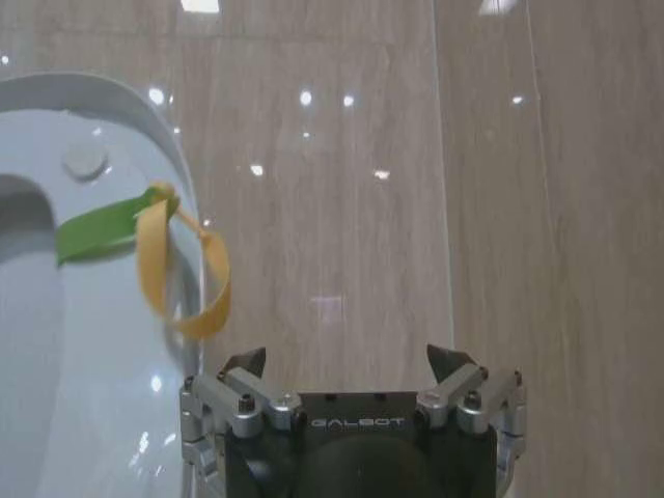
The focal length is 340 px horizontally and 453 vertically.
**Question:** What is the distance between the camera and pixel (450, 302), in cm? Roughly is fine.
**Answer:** Approx. 54 centimetres.

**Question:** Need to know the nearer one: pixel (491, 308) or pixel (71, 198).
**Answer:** Pixel (71, 198).

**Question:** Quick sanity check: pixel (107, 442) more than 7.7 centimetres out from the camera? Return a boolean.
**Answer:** True

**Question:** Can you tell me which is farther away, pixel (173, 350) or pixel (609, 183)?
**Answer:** Pixel (609, 183).

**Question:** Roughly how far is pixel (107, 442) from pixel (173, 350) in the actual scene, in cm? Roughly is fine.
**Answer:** Approx. 5 centimetres.

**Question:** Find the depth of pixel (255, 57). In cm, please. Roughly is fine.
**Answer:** Approx. 61 centimetres.

